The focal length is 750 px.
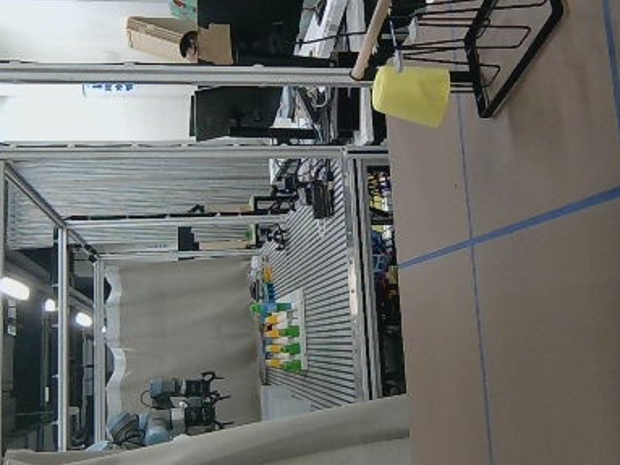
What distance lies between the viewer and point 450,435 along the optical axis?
3.932ft

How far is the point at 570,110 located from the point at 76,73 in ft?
3.26

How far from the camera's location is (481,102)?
99.1 cm

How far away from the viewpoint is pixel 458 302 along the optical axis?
113.6cm

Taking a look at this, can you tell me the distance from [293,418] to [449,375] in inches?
32.73

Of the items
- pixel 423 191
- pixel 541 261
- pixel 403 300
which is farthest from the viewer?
pixel 403 300

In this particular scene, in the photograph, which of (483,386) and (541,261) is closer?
(541,261)

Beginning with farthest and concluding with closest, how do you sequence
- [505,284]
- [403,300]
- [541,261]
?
[403,300] > [505,284] > [541,261]

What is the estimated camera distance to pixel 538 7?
82.0 centimetres

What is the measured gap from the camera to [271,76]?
4.767 feet

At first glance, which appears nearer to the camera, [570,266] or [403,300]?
[570,266]

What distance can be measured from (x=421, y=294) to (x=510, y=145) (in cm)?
45.5

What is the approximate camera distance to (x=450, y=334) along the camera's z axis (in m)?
1.18

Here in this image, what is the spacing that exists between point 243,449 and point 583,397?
4.099 feet

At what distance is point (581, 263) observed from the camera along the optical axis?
2.523ft

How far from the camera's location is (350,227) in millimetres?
2088

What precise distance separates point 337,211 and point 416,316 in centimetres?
86.1

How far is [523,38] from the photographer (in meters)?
0.86

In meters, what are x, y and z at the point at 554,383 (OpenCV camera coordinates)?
(0.277, 0.171, 0.841)

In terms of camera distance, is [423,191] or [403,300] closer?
[423,191]

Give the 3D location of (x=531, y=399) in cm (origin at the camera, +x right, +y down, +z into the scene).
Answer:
(27.0, 20.3, 90.4)

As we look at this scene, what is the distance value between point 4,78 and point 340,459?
1188 millimetres

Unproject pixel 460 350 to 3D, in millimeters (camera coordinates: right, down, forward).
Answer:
(230, 180, 1138)
